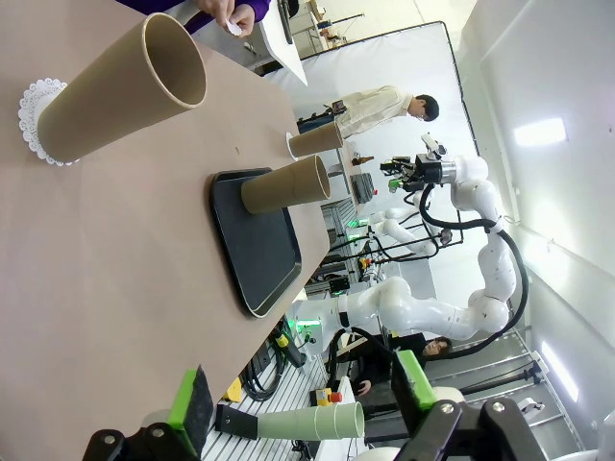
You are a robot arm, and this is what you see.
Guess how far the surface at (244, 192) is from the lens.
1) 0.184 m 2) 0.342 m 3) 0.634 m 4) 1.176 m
3)
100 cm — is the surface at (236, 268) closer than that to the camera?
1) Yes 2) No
1)
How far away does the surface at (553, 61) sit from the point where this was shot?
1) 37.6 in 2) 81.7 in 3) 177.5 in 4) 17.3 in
2)
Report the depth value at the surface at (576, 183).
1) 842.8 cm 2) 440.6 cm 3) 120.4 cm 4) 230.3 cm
4)
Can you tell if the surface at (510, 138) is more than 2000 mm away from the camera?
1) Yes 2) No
1)
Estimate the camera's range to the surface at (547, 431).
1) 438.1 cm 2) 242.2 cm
2)
